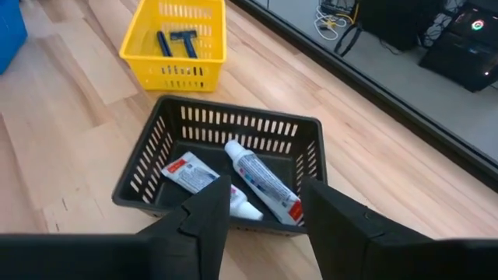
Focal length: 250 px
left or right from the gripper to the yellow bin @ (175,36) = left
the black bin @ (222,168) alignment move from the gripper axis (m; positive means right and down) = (-0.036, 0.060)
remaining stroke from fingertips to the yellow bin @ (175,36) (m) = 0.302
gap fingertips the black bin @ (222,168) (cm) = 15.2
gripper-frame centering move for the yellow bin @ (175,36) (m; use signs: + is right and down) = (-0.115, -0.069)
